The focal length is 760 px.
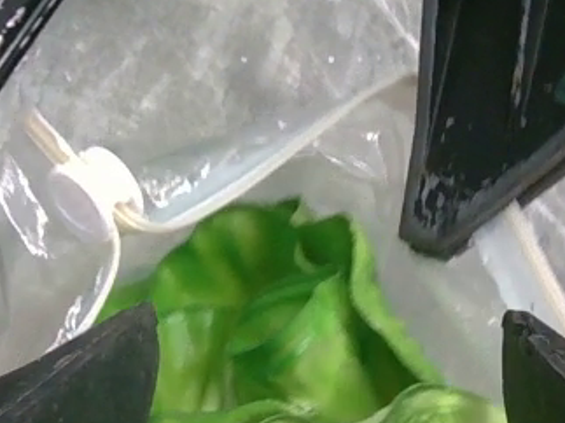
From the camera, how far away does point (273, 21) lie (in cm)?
37.6

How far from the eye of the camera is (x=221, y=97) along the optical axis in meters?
0.360

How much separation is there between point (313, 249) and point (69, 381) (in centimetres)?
10.3

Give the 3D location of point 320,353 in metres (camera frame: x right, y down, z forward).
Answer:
(0.010, 0.036, 0.190)

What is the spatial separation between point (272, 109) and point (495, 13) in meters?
0.201

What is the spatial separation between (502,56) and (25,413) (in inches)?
5.03

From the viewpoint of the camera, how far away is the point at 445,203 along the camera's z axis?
0.180 meters

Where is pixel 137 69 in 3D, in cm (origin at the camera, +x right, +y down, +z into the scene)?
(-6.5, -6.4, 35.2)

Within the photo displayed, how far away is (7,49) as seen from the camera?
337 mm

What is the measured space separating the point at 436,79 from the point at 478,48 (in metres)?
0.012

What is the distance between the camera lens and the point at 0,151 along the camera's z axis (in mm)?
327

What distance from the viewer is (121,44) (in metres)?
0.352

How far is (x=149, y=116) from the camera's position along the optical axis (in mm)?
349

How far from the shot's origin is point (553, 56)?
0.546ft

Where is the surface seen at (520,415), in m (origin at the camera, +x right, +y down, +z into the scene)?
(0.041, 0.035, 0.125)

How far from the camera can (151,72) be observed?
0.353 meters
